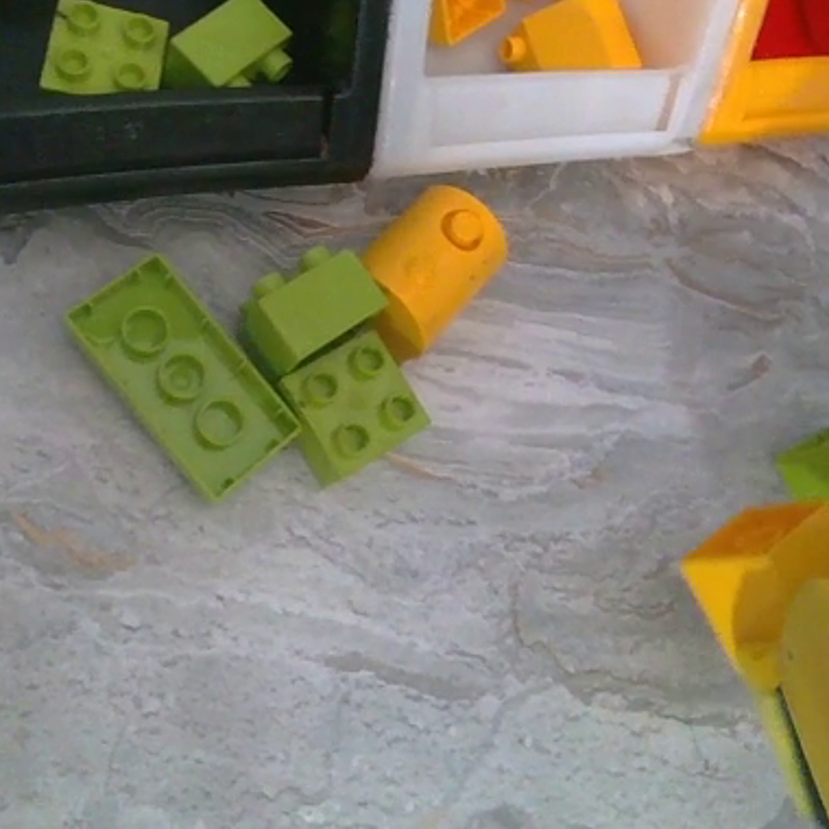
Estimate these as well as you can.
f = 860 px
I can touch the black bin at [155, 151] with my fingertips by moving 5.1 centimetres to the left, 1.2 centimetres up and 15.1 centimetres forward.
The side offset from the fingertips to the green plate at [179, 376] works out to 4.6 centimetres to the left.
The remaining forward travel before the fingers are even with the green plate at [179, 376] is 13.3 centimetres.
The horizontal offset in the image from the tool tip to the orange cylinder at [435, 262] is 2.4 centimetres to the right.
The forward offset of the orange cylinder at [435, 262] from the gripper's fingertips along the gripper's pointing direction is 15.8 centimetres.
